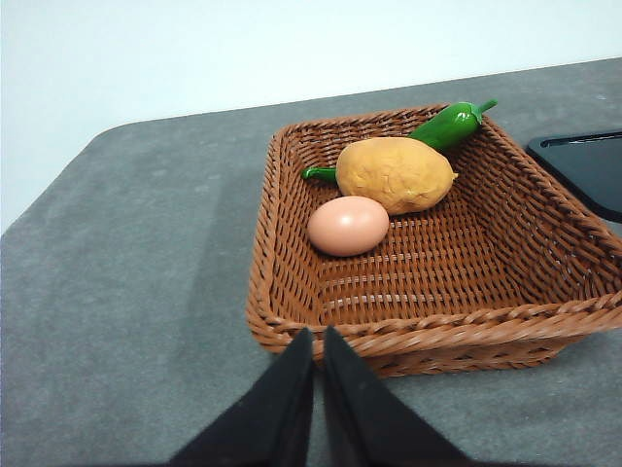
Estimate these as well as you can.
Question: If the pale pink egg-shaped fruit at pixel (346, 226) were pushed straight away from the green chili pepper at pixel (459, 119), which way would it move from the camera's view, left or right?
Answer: left

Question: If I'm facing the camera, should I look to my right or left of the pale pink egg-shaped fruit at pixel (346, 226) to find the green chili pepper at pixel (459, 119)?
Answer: left

